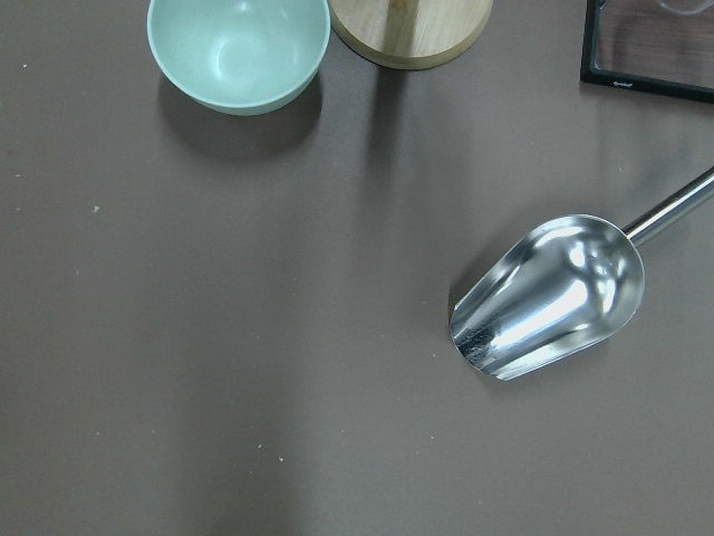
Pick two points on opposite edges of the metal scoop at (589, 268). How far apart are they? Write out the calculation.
Physical span ≈ 9.3 cm
Edges: (566, 216), (616, 330)
Span in the image = √((616 − 566)² + (330 − 216)²) = 124 px
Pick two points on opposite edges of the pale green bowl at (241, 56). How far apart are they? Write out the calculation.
Physical span ≈ 12.2 cm
Edges: (155, 57), (322, 57)
Span in the image = 322 − 155 = 167 px
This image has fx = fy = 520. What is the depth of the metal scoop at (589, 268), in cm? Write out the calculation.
Depth = focal length × physical span ÷ span in the image = 520 × 9.3 ÷ 124 = 39.0 cm
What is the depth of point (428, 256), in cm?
42.2
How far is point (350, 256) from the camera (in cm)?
41.9
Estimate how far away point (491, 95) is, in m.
0.443
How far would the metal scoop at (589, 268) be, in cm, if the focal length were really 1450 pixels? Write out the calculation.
Depth = focal length × physical span ÷ span in the image = 1450 × 9.3 ÷ 124 = 108.8 cm
